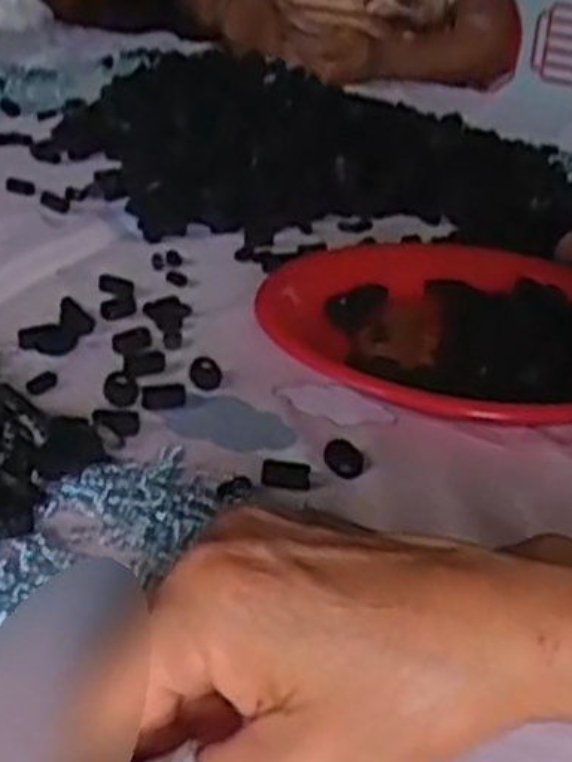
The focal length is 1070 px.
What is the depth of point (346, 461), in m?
0.507
